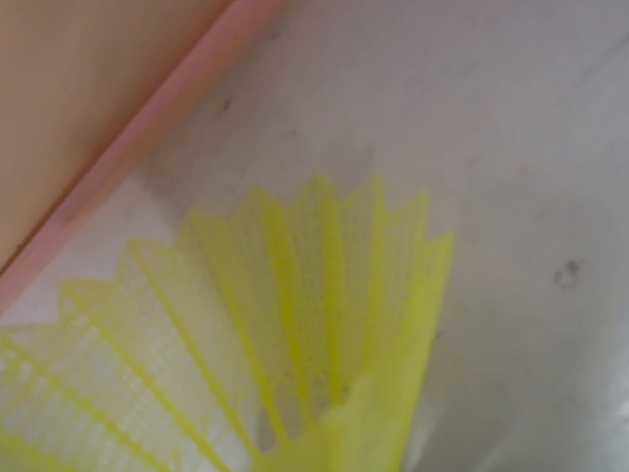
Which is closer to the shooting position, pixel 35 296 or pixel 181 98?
pixel 181 98

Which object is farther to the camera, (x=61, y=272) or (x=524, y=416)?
(x=61, y=272)

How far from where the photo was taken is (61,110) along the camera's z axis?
0.274 feet

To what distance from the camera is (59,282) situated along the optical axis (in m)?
0.101

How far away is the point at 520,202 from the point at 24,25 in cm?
8.6

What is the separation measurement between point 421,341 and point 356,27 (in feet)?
0.160

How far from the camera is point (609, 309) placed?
0.068 meters

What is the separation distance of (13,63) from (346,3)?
59 millimetres

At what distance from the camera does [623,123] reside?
0.063 meters

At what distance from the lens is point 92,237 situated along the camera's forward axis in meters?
0.095

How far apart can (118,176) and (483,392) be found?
0.078m

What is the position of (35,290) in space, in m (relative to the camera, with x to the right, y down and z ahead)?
(-0.064, 0.012, 0.102)

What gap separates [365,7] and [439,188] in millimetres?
28

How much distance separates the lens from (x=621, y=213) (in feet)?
0.214

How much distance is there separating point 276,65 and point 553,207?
1.89 inches

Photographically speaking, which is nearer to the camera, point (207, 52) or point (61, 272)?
point (207, 52)

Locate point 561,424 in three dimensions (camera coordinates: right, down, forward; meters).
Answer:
(0.042, 0.030, 0.074)

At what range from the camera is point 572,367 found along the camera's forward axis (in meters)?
0.072

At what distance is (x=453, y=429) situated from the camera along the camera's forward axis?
80 millimetres

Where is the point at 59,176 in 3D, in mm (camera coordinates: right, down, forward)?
(-49, -10, 88)

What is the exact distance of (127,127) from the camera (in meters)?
0.083
